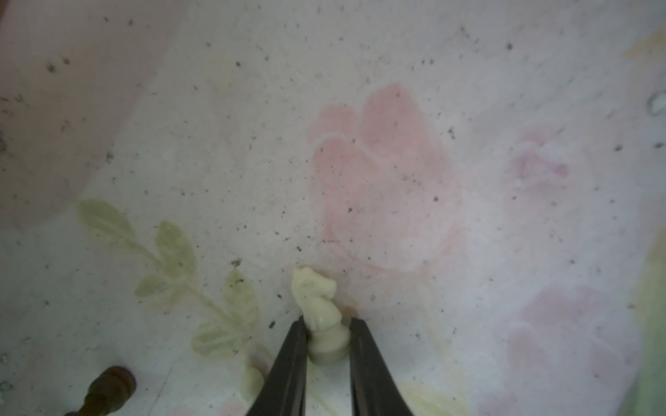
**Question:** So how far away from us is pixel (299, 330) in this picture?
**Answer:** 85 millimeters

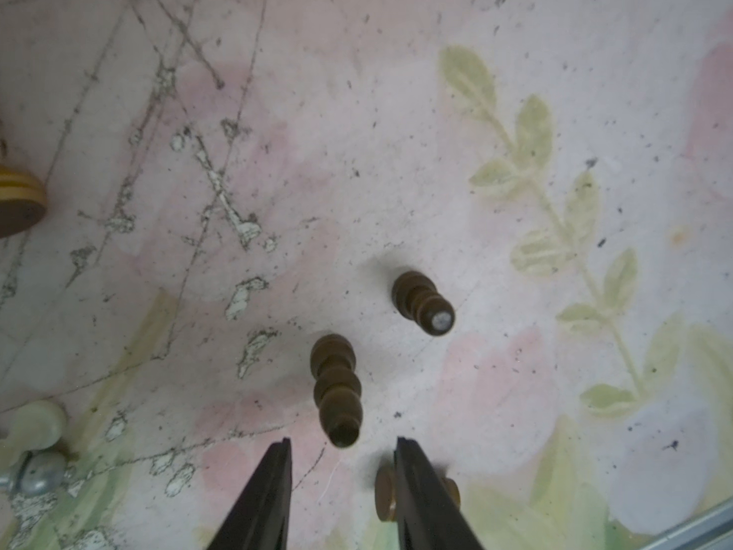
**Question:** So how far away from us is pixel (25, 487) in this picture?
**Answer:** 103 millimeters

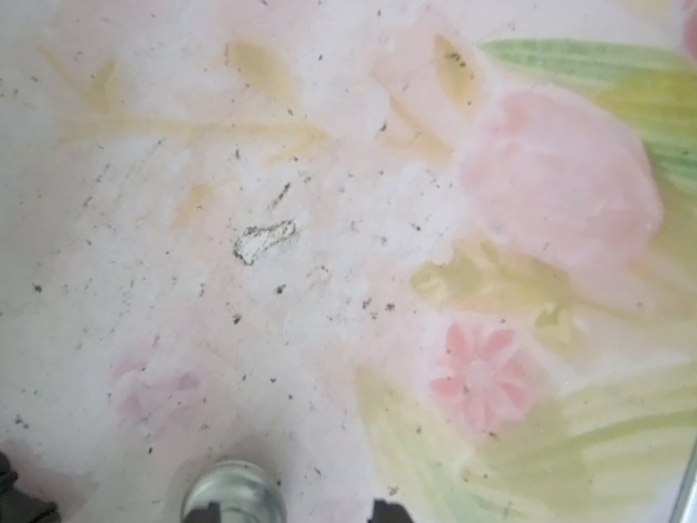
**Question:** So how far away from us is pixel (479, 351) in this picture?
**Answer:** 151 millimeters

